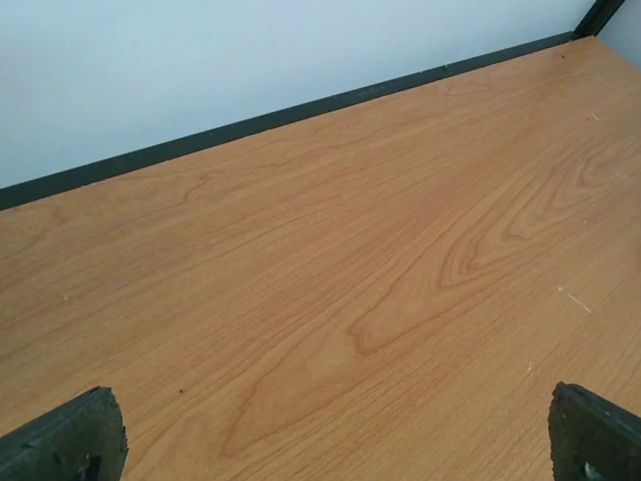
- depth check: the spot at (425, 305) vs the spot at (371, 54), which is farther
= spot at (371, 54)
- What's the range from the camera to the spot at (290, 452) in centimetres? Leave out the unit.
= 25.4
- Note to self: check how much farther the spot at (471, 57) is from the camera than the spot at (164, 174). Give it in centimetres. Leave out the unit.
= 26.6
